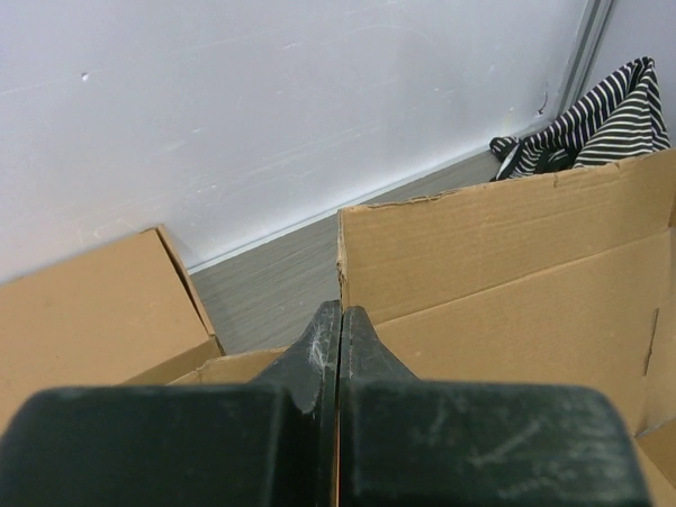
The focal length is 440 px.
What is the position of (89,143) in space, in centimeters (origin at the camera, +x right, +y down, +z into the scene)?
(-23.4, -10.4, 41.5)

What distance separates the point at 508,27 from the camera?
0.605m

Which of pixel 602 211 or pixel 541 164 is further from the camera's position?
pixel 541 164

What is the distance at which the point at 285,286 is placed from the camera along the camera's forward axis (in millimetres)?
506

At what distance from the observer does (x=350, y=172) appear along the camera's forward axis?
60.2cm

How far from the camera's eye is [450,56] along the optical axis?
0.581 metres

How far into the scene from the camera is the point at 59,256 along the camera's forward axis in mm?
460

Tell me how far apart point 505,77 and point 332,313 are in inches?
25.41

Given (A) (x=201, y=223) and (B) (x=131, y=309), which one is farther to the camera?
(A) (x=201, y=223)

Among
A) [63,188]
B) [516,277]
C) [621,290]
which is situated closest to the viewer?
[516,277]

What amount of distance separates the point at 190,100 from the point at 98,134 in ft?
0.302

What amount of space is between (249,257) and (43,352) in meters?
0.234

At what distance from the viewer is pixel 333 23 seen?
47.2 centimetres

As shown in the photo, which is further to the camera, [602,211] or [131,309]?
[131,309]

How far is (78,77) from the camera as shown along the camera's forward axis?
38.1 centimetres

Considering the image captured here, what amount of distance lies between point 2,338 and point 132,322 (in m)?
0.113

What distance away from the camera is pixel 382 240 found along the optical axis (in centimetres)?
18.9

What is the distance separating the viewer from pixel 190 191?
49.6 centimetres

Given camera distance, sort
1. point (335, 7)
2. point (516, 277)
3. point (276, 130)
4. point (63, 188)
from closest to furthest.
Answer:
point (516, 277)
point (63, 188)
point (335, 7)
point (276, 130)

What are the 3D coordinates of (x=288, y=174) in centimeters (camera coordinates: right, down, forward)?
(-6.2, -9.8, 55.2)

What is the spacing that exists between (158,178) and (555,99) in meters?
0.659

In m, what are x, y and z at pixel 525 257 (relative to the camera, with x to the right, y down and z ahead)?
(0.099, 0.002, 0.231)

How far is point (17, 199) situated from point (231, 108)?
0.722 feet
